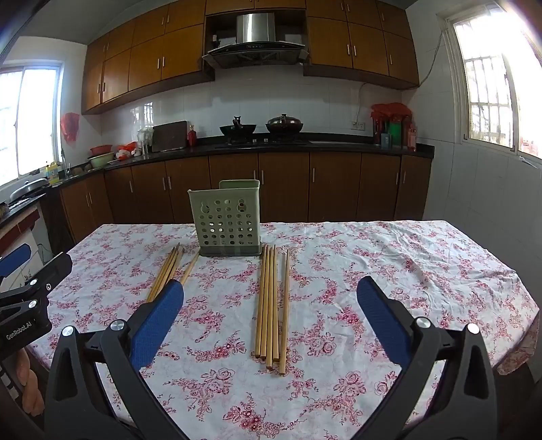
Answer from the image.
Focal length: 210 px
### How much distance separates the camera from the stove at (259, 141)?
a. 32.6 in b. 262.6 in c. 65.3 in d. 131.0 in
c

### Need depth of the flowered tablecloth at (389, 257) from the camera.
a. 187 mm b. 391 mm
b

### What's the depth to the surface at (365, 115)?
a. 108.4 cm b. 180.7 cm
b

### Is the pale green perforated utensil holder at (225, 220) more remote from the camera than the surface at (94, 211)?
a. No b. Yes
a

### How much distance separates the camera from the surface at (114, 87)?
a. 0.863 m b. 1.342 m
b

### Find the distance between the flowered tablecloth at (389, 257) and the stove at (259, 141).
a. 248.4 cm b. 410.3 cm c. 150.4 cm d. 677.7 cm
c

